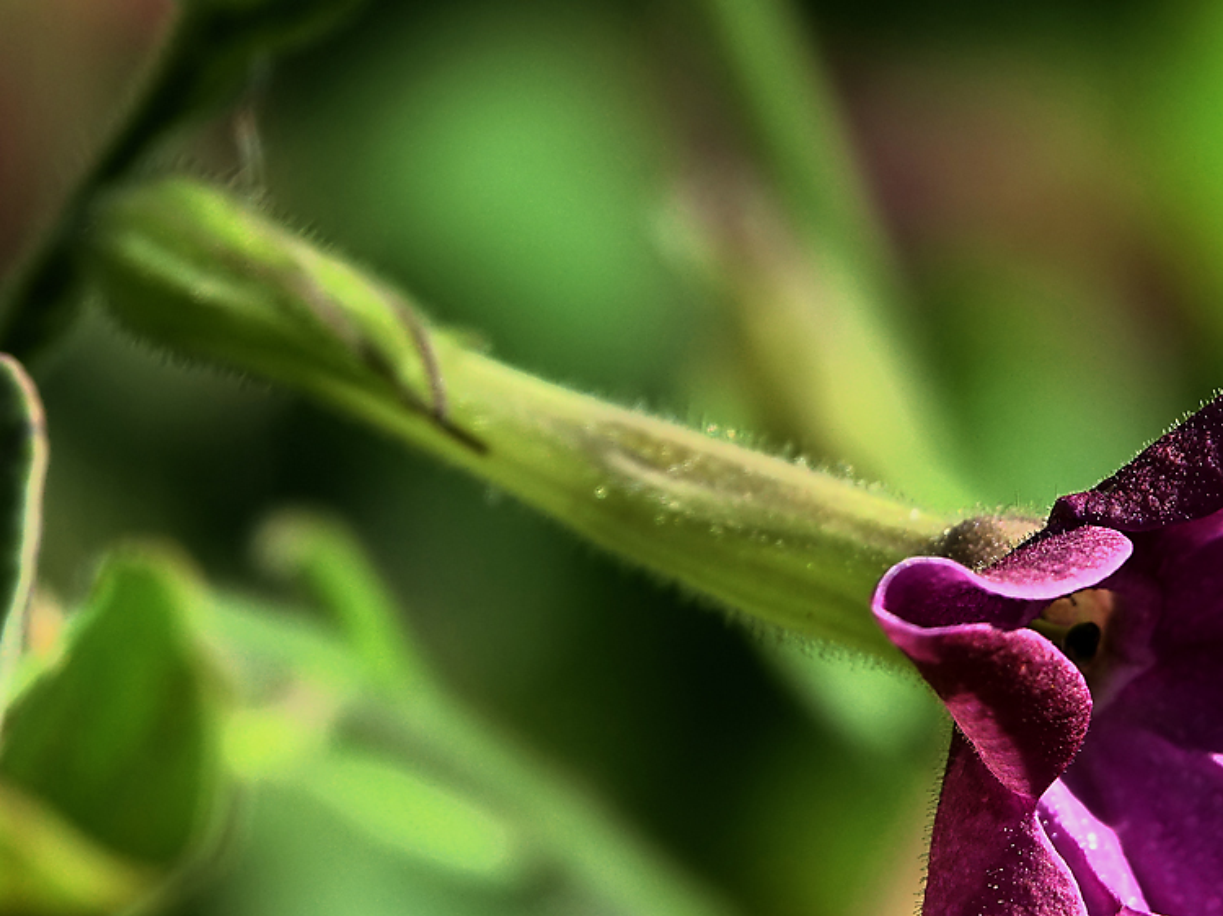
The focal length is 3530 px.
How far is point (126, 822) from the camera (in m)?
0.166
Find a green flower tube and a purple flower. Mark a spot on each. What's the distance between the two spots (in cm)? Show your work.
Green flower tube: at (512, 421), depth ≈ 15.7 cm
Purple flower: at (1202, 779), depth ≈ 15.1 cm
Difference across the image ≈ 3.4 cm
Depth difference = 15.7 − 15.1 = 0.6 cm
Distance = √(difference across the image² + depth difference²) = √(3.4² + 0.6²) = 3.5 cm
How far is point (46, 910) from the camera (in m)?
0.162
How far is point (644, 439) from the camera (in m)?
0.156
